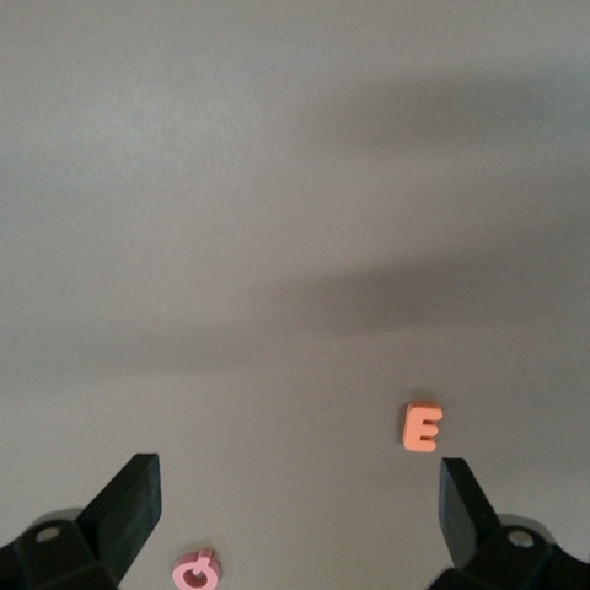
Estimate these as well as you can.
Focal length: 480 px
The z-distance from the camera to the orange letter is 29.5 cm.
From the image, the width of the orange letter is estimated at 2.2 cm.
